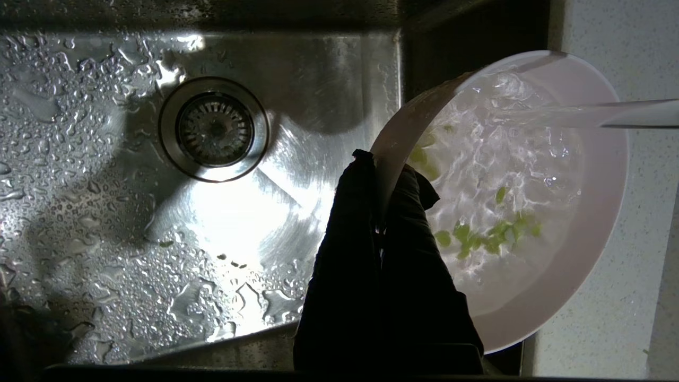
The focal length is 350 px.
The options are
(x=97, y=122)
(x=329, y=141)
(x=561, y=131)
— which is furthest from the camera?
(x=329, y=141)

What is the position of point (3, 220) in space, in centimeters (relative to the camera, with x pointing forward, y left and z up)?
(33.9, 33.4, -2.5)

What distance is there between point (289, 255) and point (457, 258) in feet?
0.97

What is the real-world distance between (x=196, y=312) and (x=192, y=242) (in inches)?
3.57

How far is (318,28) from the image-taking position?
39.4 centimetres

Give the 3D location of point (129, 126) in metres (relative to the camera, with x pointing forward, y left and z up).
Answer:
(0.356, 0.220, 0.072)

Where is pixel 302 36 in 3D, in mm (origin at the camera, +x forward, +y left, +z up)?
(393, 44, 181)

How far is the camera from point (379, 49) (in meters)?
0.42

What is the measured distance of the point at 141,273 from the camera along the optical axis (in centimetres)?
39.6

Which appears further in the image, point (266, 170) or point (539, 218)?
point (266, 170)

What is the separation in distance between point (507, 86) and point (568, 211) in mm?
80

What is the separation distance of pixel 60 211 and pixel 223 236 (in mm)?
164

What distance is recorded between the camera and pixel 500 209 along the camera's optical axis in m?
0.18

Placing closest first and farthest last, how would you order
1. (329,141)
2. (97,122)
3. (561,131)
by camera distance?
(561,131), (97,122), (329,141)

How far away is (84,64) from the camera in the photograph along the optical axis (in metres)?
0.33

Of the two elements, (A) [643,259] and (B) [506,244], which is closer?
(B) [506,244]

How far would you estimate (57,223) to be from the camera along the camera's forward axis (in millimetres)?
354

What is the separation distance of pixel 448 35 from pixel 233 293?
38.3cm

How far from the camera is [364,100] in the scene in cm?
43.9

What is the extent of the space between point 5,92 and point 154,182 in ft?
0.48

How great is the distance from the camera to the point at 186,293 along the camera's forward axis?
0.42 m

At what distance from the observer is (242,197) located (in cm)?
41.3

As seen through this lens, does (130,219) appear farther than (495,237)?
Yes
